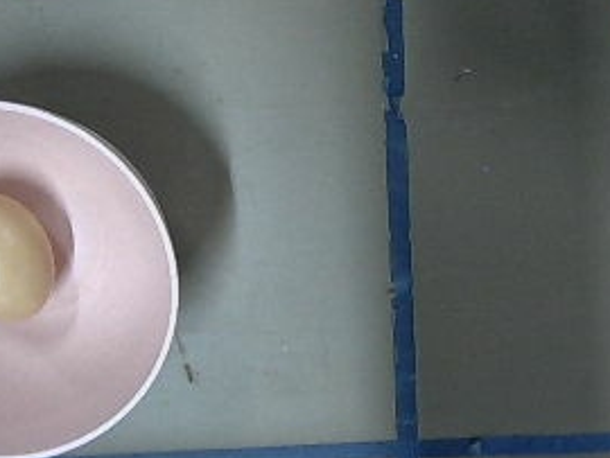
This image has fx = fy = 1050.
Q: Find the egg and give the pixel. Answer in JSON.
A: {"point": [1, 258]}
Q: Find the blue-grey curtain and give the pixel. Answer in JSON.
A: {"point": null}
Q: Measure how far pixel column 378, row 46 and pixel column 190, row 407 are from each other. (in millimeters) Roughly is fine. Answer in JSON.
A: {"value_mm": 193}
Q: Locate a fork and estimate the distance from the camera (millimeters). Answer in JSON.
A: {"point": null, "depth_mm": null}
Q: what is distance of pixel column 595, row 170 to the camera
(in millimeters) Roughly is fine. Answer in JSON.
A: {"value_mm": 474}
